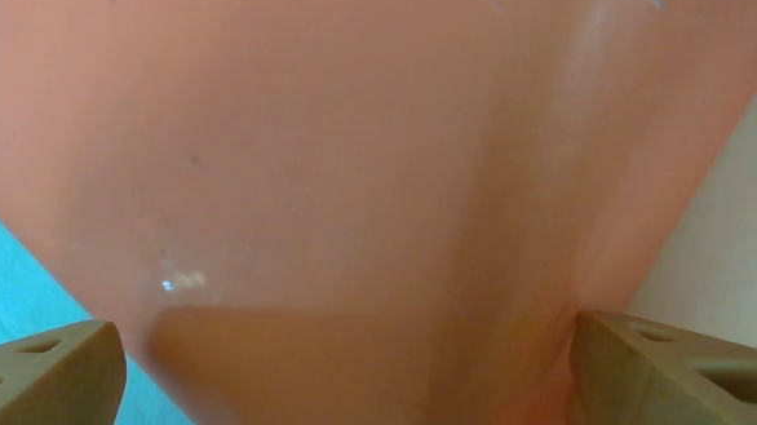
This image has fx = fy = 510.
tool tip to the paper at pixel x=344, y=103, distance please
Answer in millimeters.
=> 43 millimeters
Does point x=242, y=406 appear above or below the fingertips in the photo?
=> below
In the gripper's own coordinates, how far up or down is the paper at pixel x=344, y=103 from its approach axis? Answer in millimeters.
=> up 40 millimeters
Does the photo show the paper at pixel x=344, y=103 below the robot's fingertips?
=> no
